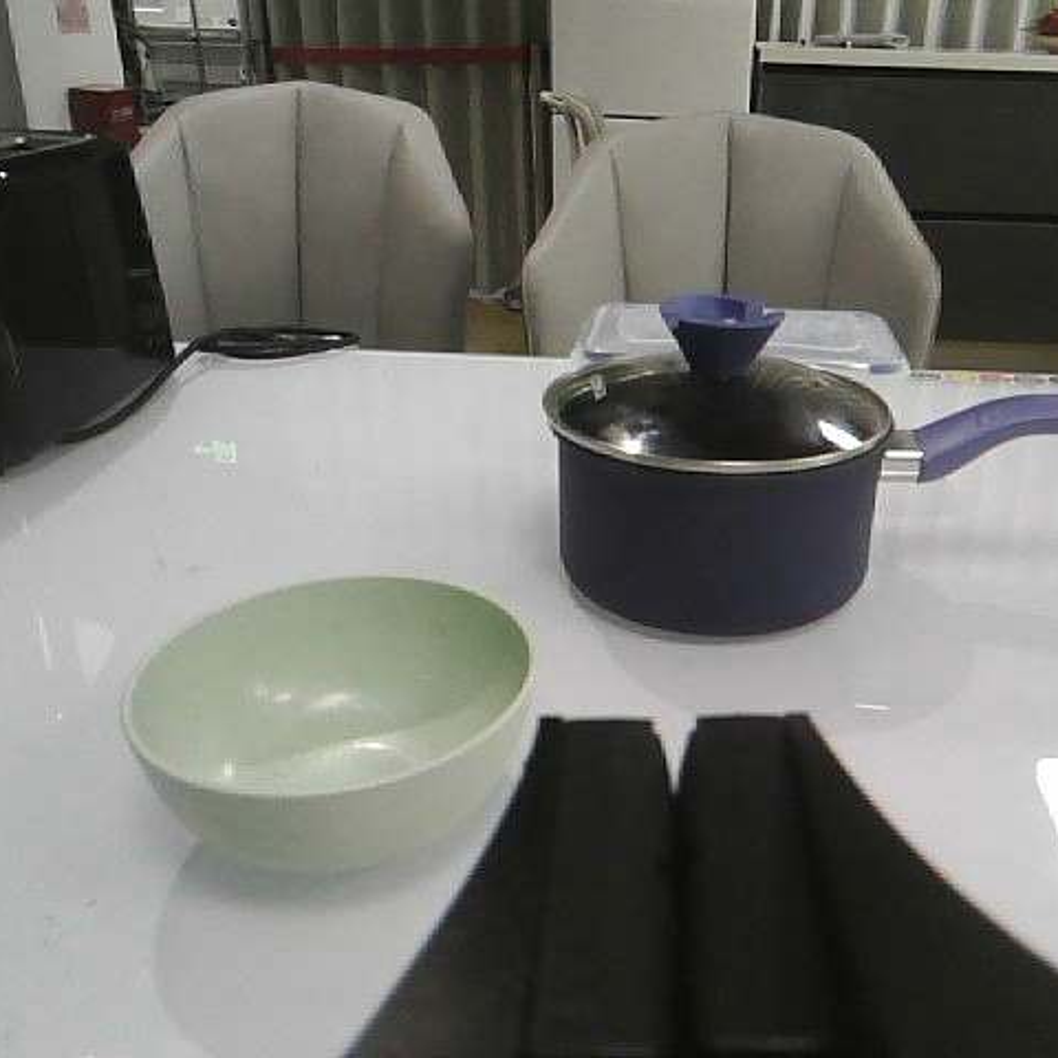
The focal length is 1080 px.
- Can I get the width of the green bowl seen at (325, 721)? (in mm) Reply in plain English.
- From the image, the width of the green bowl seen at (325, 721) is estimated at 124 mm.
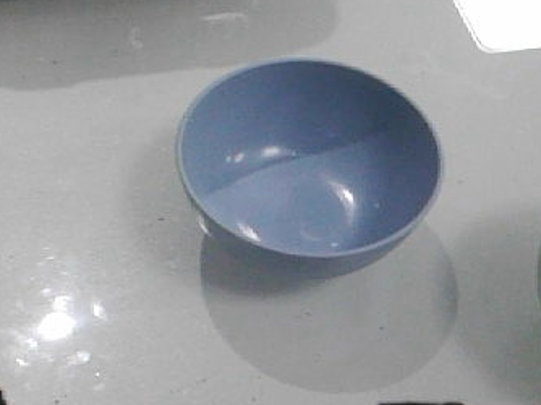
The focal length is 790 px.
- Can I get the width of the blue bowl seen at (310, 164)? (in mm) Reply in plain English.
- From the image, the width of the blue bowl seen at (310, 164) is estimated at 133 mm.
